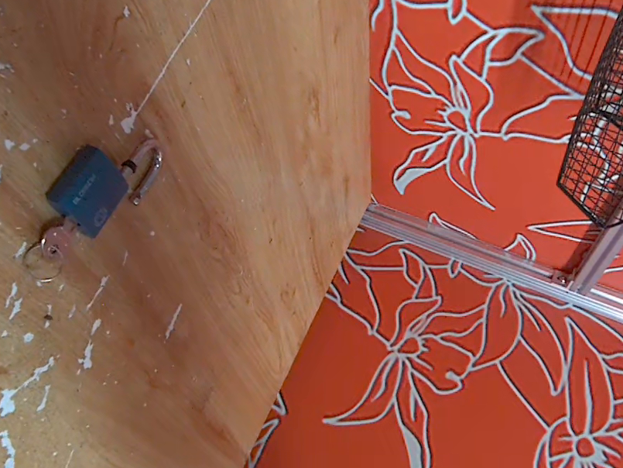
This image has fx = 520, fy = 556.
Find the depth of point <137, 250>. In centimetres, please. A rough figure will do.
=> I'd estimate 36 cm.
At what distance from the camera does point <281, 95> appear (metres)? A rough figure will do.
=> Maybe 0.49 m.
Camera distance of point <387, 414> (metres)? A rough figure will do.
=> It's roughly 0.83 m from the lens.
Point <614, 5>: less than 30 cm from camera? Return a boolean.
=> False
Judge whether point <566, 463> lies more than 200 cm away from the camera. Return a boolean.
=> False
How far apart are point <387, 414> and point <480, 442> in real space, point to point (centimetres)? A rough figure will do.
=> They're about 15 cm apart.
